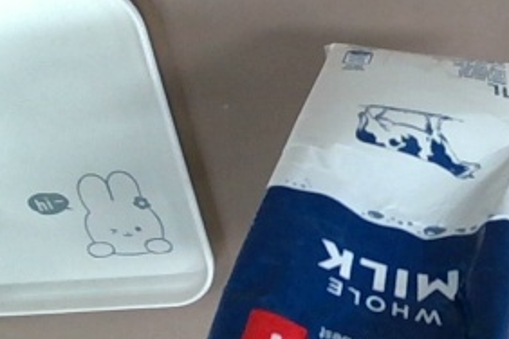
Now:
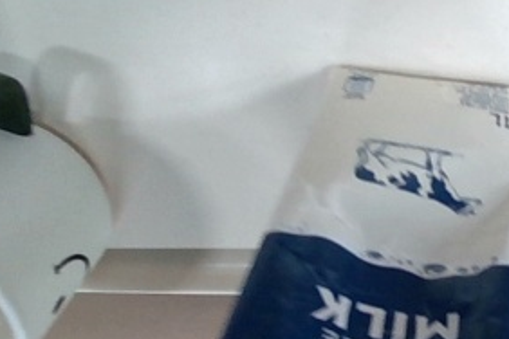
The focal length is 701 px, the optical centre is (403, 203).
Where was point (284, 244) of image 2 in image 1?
moved
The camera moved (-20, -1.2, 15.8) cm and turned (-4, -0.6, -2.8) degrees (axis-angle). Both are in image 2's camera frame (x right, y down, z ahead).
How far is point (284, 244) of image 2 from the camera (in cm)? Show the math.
In image 1: it moved, so can't triangulate
Estimated depth ≈ 18.5 cm
